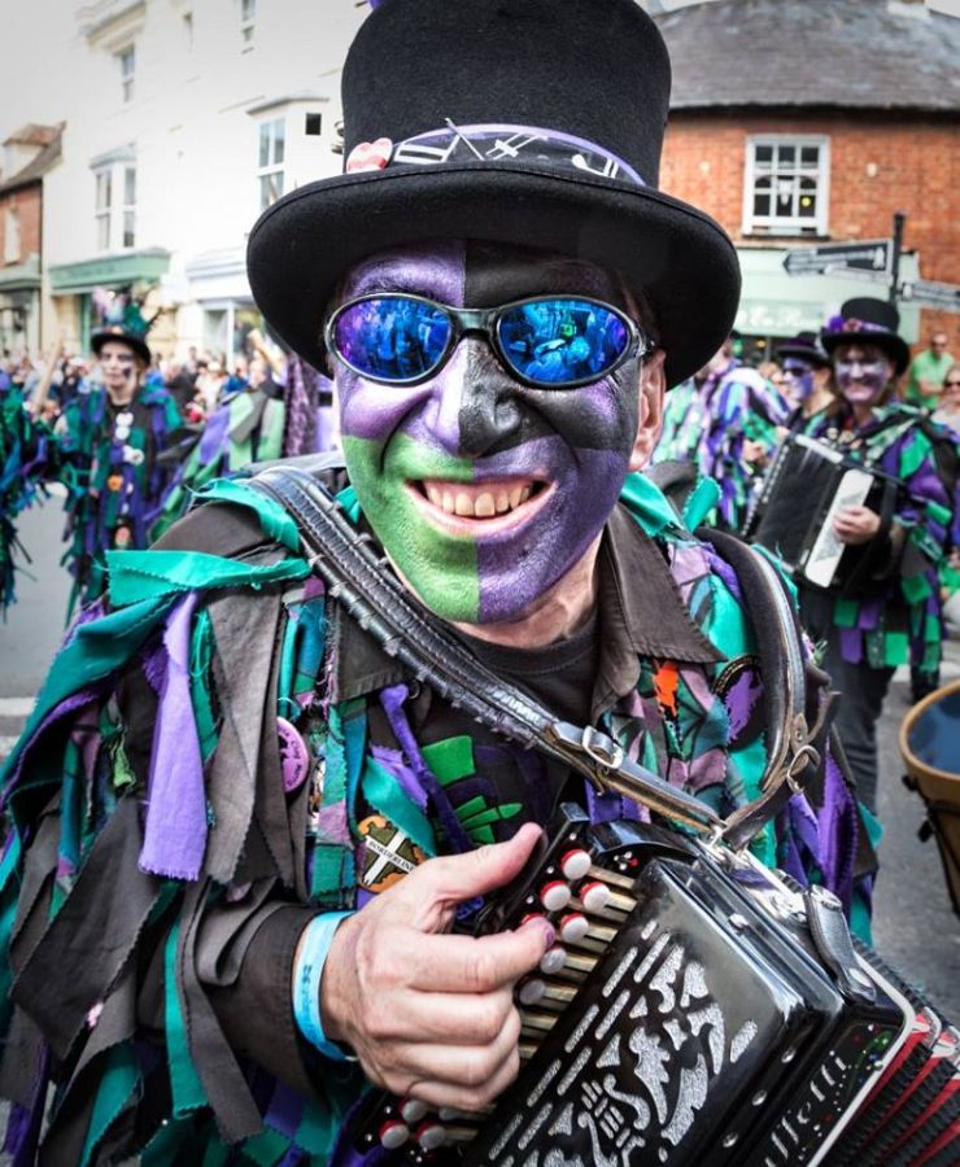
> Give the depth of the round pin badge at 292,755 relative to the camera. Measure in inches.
Somewhere near 34 inches.
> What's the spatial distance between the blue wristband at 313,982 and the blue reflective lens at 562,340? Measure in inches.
It's about 12 inches.
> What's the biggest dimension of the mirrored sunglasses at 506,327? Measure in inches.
around 6 inches
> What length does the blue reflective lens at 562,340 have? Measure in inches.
around 2 inches
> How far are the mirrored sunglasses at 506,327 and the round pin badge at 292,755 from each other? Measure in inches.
It comes to 9 inches.
